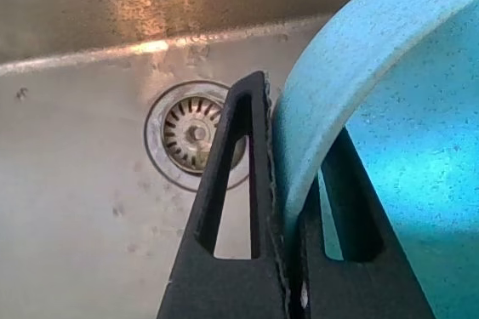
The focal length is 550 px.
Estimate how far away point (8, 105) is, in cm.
47.3
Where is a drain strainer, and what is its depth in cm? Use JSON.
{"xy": [185, 113], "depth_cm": 50.8}
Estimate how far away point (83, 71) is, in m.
0.496
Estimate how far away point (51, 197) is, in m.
0.459
